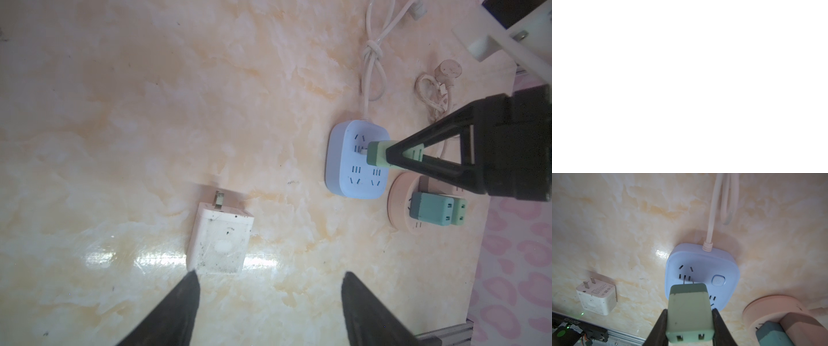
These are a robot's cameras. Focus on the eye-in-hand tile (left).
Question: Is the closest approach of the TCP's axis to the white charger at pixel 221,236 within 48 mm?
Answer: Nope

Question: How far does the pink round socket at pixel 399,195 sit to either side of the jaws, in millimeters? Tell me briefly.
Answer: About 224 mm to the right.

